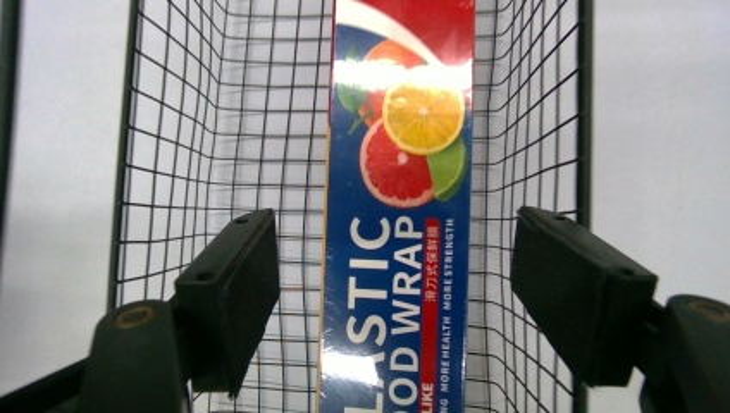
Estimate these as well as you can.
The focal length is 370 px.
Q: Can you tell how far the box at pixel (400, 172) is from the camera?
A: 0.131 m
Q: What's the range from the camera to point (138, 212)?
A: 0.204 m
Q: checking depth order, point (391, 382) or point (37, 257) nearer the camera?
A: point (391, 382)
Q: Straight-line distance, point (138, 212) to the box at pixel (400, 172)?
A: 0.156 m
